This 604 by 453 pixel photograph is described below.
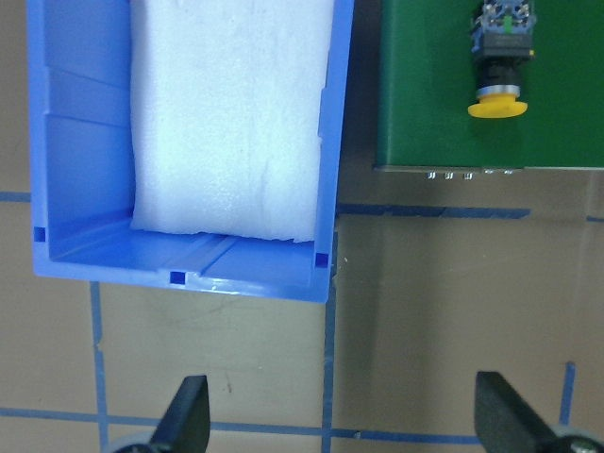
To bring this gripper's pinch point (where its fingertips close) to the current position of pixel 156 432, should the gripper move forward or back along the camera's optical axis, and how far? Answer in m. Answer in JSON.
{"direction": "back", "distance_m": 0.047}

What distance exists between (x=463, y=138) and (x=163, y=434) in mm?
296

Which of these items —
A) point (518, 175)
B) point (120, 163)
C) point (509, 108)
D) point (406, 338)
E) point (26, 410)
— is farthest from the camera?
point (26, 410)

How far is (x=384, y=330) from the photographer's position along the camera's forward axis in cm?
43.6

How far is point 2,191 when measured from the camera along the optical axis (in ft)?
1.43

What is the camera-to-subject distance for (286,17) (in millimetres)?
361

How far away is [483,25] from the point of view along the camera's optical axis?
299 mm

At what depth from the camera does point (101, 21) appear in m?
0.33

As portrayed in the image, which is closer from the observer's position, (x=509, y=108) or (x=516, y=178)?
(x=509, y=108)

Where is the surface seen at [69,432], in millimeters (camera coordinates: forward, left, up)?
(474, 256, -222)

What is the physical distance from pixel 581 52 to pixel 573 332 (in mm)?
261

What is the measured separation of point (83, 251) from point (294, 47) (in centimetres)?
23.2

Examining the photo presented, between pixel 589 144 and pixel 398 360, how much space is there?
256 mm

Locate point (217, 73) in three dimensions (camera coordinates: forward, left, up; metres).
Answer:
(0.371, 0.074, 0.131)

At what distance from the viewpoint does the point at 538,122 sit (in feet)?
1.07

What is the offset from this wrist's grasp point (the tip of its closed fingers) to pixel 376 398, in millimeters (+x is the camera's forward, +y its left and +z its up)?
(288, -61, -117)

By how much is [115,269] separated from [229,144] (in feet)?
0.48

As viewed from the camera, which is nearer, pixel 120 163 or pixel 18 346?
pixel 120 163

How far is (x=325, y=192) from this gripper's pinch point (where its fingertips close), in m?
0.14

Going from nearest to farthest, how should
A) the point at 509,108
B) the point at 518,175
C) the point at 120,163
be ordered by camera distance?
the point at 509,108 < the point at 120,163 < the point at 518,175

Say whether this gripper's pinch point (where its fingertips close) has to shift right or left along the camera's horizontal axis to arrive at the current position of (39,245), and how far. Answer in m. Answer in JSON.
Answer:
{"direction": "left", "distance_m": 0.191}

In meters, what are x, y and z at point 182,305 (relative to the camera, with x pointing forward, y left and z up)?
(0.443, 0.123, -0.078)

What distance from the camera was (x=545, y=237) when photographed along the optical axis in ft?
1.35

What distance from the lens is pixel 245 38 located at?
1.199 feet

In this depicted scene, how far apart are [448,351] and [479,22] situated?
29.8cm

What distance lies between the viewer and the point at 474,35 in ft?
1.03

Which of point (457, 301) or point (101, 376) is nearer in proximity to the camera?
point (457, 301)
